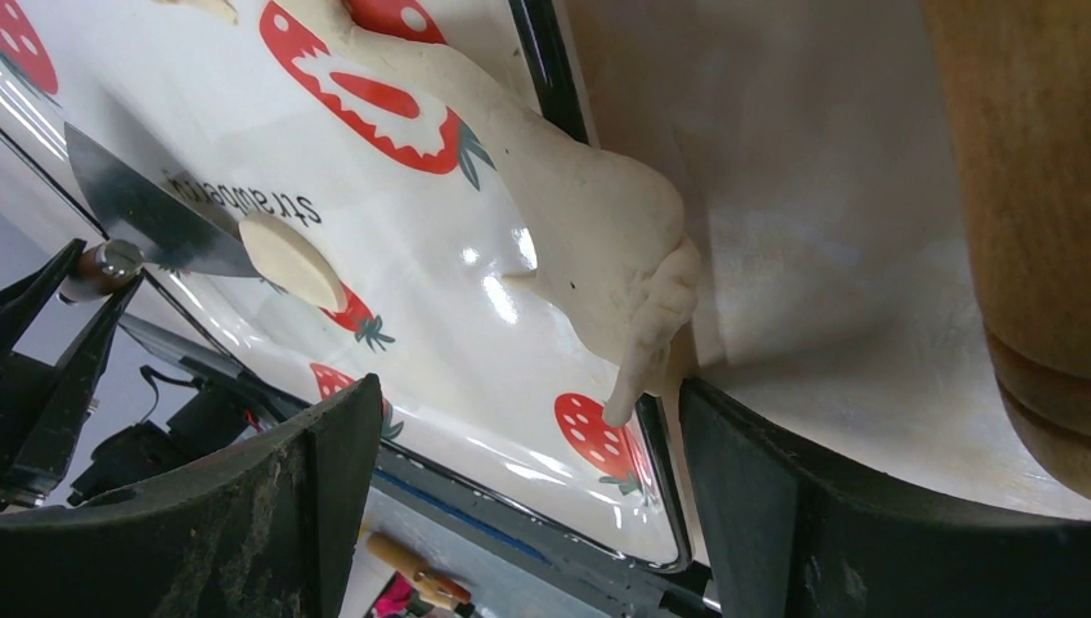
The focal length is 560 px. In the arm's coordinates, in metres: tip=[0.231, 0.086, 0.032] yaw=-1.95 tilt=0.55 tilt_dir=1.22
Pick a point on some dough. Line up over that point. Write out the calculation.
Dough: at (290, 263)
Where the gripper would land: (567, 339)
Error right in the image ≈ -0.124 m
Error up in the image ≈ -0.032 m (measured in the arm's xy plane; from this camera angle, the point appears above the landing spot)
Image right, in the arm's axes = (cos(yaw), sin(yaw)) = (cos(-1.95), sin(-1.95)) = (-0.370, -0.929)
Image up, in the arm's axes = (-sin(yaw), cos(yaw)) = (0.929, -0.370)
Move = error right · image right + error up · image up = -0.124 · (-0.370, -0.929) + (-0.032) · (0.929, -0.370) = (0.016, 0.127) m
Goal = tip + move = (0.231, 0.086) + (0.016, 0.127) = (0.247, 0.213) m
Distance to move = √(0.016² + 0.127²) = 0.128 m
Lined up before the move (within 0.02 m)? 0.128 ≥ 0.02, so no
